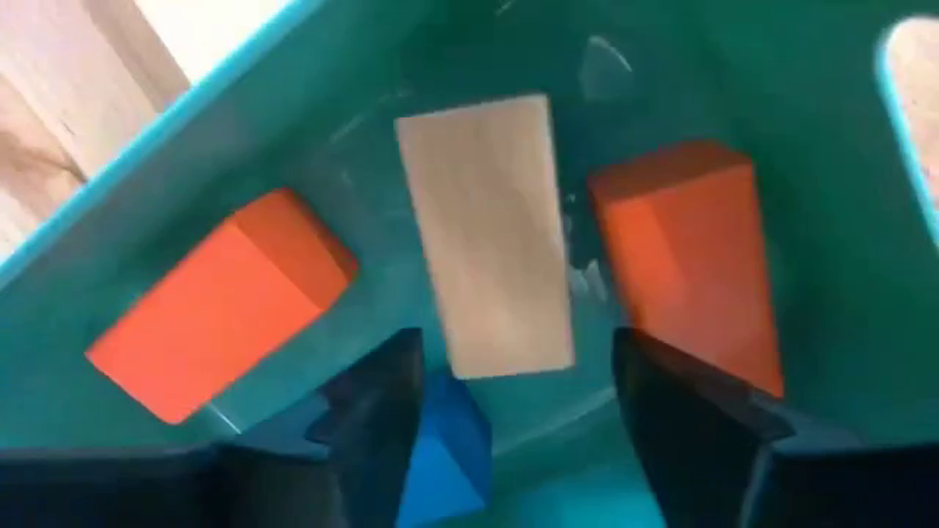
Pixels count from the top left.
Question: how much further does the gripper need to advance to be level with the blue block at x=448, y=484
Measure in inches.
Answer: 0.3 inches

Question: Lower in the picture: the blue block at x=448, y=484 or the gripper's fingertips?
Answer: The blue block at x=448, y=484

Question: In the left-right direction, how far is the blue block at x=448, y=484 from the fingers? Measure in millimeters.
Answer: Left by 19 millimeters

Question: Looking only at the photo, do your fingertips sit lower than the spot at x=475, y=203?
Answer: Yes

